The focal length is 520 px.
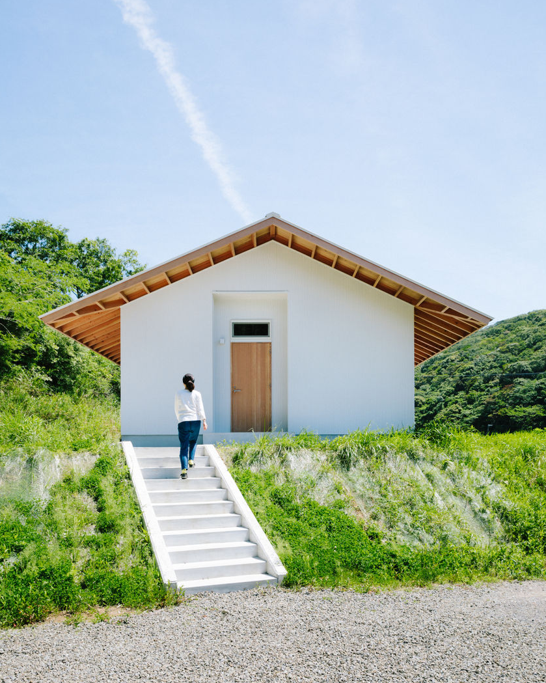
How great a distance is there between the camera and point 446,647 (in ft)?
14.9

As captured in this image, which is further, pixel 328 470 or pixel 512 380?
pixel 512 380

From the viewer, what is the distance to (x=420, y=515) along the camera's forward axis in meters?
7.82

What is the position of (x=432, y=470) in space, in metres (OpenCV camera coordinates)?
(2.79, 2.26, 9.14)

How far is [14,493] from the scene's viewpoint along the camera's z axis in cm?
733

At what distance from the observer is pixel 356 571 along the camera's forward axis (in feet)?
21.3

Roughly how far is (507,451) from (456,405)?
23.6 m

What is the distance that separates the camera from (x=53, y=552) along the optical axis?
20.2 feet

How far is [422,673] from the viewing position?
4.12m

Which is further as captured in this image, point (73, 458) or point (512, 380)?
point (512, 380)

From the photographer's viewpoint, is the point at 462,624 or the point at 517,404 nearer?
the point at 462,624

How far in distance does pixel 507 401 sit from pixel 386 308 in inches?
893

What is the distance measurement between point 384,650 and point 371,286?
815 centimetres

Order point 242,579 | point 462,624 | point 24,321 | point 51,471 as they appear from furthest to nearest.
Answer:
point 24,321 → point 51,471 → point 242,579 → point 462,624

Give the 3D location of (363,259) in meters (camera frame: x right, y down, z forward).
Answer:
(1.80, -1.63, 10.41)

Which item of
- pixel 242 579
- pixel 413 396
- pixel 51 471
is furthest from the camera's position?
pixel 413 396

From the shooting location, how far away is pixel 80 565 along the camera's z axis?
6.14m

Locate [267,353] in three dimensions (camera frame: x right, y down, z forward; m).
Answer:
(-0.13, 0.28, 11.86)

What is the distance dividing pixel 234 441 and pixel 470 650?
6.40m

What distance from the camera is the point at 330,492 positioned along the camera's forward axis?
8254 millimetres

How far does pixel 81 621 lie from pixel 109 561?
989mm

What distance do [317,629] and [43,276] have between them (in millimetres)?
20314

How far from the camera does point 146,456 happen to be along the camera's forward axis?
9320 mm
